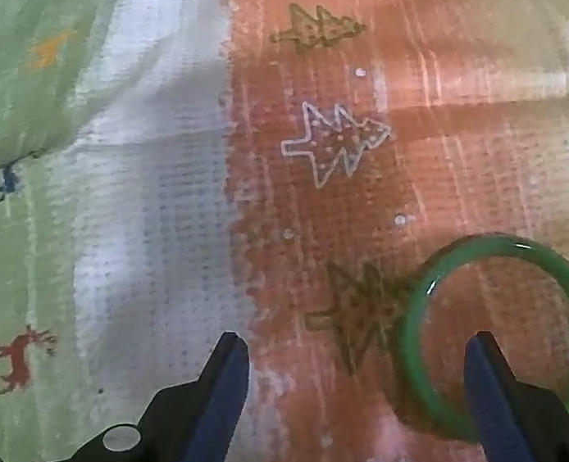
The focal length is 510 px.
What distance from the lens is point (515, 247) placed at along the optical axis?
167 mm

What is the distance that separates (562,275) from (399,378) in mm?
70

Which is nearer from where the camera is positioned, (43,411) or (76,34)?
(43,411)

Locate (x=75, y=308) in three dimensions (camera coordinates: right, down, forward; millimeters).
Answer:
(-81, 30, 182)

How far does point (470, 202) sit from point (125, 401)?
0.144 meters

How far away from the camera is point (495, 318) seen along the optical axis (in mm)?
160

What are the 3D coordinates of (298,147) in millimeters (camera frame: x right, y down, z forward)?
(5, -32, 193)

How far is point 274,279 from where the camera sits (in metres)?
0.175

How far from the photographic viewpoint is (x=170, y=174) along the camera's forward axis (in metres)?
0.194

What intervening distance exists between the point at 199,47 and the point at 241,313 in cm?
12.4

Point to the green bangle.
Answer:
(501, 327)

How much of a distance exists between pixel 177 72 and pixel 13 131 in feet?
0.296

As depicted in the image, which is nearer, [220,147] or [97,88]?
[220,147]

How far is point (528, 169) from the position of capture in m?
0.174

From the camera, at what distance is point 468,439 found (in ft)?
0.484

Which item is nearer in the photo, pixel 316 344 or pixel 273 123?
pixel 316 344

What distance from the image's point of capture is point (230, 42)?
0.716 feet

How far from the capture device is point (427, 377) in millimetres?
156
